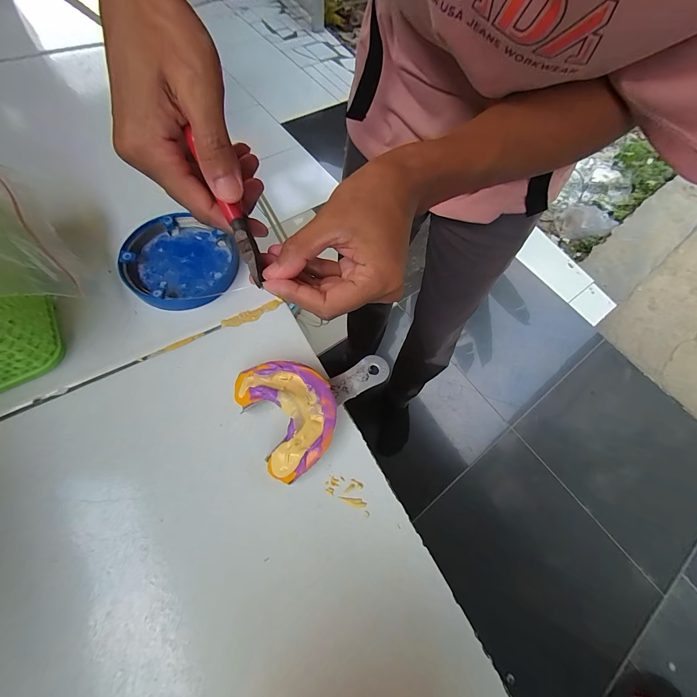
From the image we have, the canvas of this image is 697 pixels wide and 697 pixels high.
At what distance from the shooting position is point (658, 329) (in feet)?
4.245

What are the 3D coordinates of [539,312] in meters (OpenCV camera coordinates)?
(0.805, -0.151, 1.323)

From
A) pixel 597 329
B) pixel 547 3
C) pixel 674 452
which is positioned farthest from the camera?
pixel 597 329

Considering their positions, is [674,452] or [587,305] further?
[587,305]

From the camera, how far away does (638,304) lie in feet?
4.420

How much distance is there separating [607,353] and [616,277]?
0.408m

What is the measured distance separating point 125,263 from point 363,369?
0.604 ft

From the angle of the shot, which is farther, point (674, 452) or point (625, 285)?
point (625, 285)

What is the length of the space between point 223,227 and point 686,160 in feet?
1.094

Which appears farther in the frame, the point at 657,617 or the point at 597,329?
the point at 597,329

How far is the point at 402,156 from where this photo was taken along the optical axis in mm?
214

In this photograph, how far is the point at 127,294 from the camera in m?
0.228

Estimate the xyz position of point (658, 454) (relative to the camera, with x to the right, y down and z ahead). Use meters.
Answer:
(1.014, 0.345, 1.025)

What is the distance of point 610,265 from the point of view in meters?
1.415

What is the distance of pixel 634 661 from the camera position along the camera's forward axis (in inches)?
32.12

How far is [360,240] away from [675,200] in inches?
92.37

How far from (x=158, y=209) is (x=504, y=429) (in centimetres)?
112.1

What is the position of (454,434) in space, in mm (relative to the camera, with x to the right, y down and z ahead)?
(349, 285, 1037)

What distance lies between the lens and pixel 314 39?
6.464ft

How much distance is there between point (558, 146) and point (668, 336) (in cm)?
154.9

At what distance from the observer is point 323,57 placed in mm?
1958

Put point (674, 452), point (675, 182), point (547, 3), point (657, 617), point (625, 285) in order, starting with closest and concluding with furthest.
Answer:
point (547, 3) → point (657, 617) → point (674, 452) → point (625, 285) → point (675, 182)

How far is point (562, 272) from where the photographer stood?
1.374 m
